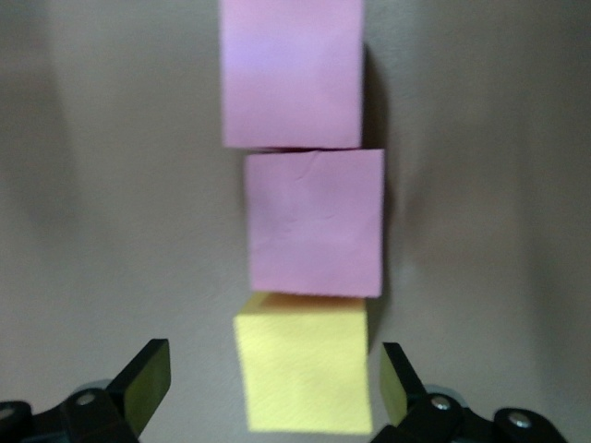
- what in-plane offset gets the end effector aligned with the pink block at (292, 53) in the wrist cam view
I need it in centimetres. Use a full sentence.
- To aim the arm at the pink block at (292, 53), jog it 0.8 centimeters to the right and 13.4 centimeters up.
- fingertips to the yellow block at (302, 343), full move in tool frame pls
I need it in centimetres. Use a full sentence.
- Reaching the yellow block at (302, 343) means the fingers travel 1.2 centimeters to the right, 0.8 centimeters up and 0.1 centimeters back.
